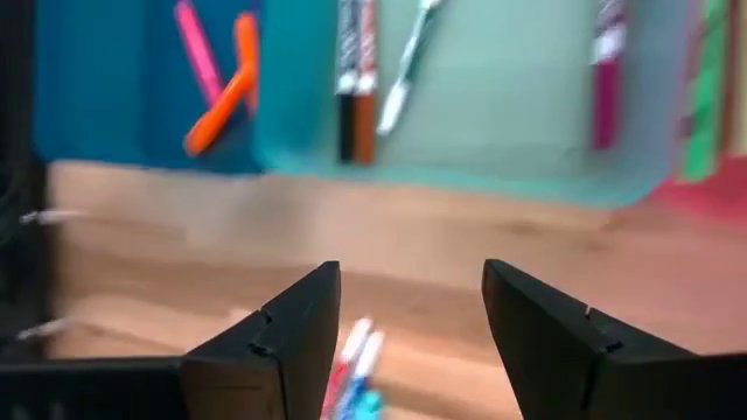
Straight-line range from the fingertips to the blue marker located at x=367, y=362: 16.9 centimeters.
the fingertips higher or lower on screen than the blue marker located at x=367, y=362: Higher.
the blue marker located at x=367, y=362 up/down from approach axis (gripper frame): 12.9 centimeters down.
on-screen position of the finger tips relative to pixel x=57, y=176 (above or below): Below.
